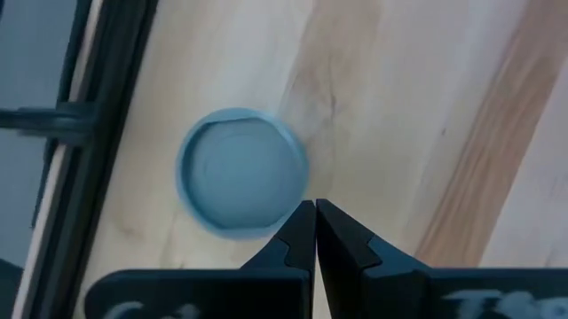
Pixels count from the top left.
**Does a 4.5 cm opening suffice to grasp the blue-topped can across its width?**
no

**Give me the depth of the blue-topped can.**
around 15.1 cm

